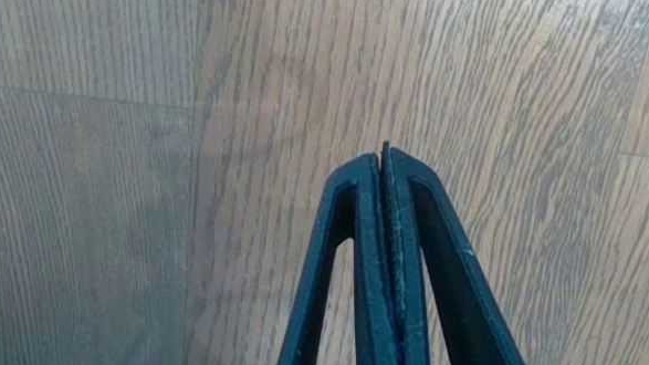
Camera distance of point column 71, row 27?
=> about 40.6 cm
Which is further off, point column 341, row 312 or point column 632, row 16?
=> point column 341, row 312
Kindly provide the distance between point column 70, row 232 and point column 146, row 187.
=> about 6.1 cm
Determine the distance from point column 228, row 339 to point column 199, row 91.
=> about 17.0 cm
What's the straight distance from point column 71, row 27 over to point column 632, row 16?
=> about 32.1 cm
